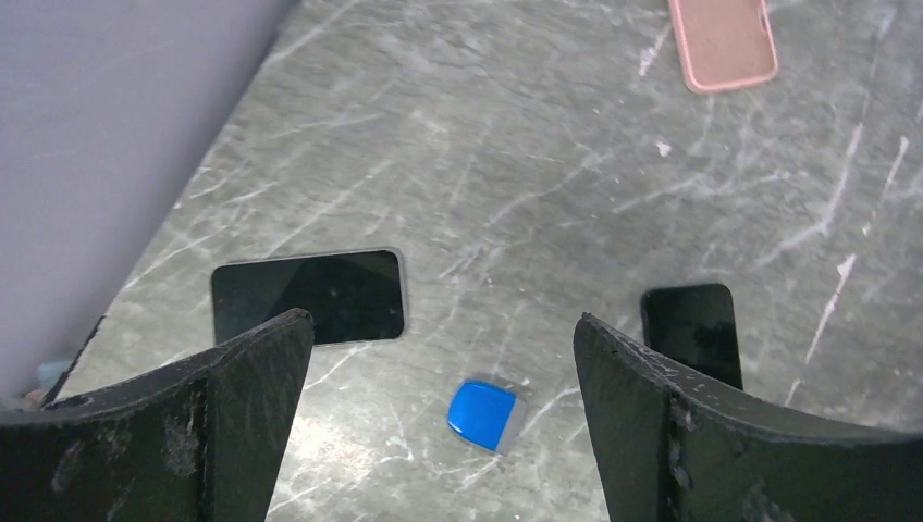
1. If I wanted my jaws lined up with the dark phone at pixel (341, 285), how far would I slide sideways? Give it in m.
Looks like 0.088 m left.
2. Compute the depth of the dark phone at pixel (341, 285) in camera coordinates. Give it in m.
0.368 m from the camera.
